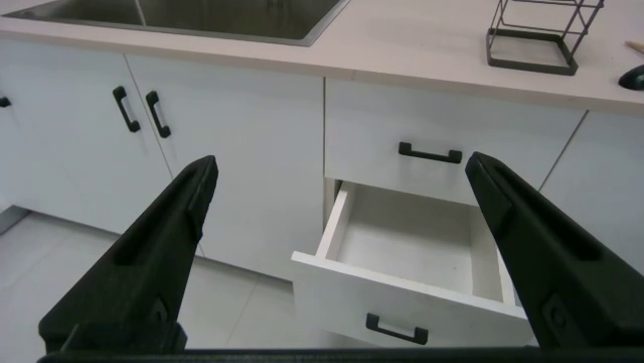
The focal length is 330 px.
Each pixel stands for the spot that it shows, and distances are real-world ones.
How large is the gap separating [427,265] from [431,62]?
41.7 centimetres

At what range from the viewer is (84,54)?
0.623 metres

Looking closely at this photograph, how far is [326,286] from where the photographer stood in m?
0.543

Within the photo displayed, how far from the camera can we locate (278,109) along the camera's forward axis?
58.2cm

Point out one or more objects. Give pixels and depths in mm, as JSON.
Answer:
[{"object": "open drawer", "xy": [413, 242], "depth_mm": 753}]

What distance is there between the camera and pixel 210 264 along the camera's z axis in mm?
1079

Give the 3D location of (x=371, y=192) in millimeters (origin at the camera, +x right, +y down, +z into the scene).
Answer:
(130, 8, 845)

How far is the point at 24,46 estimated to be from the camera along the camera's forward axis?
0.653m

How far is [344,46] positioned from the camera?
55.2 cm

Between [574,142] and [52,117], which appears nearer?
[574,142]

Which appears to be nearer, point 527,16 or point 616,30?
point 616,30

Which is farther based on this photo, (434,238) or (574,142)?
(434,238)

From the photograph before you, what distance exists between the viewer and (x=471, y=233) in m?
0.755

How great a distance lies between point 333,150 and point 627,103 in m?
0.412

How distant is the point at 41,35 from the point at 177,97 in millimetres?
266

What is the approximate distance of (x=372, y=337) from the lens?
0.602 meters

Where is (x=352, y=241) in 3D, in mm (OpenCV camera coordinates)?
(72, 118, 751)

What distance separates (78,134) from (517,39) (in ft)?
3.125
